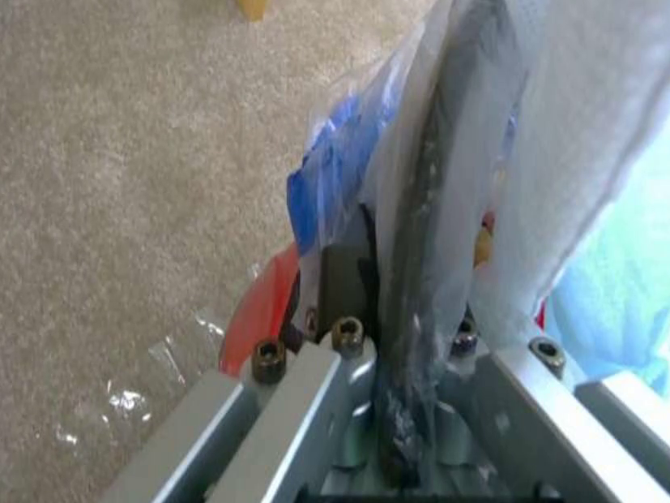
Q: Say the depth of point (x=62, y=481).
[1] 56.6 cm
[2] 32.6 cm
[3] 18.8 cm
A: 2
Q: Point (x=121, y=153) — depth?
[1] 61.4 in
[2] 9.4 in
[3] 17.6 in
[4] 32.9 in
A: 3
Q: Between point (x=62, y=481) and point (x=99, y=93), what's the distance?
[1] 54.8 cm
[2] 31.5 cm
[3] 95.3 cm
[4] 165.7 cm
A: 2
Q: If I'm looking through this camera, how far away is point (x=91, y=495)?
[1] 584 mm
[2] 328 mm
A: 2
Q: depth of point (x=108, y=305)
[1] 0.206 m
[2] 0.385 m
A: 2
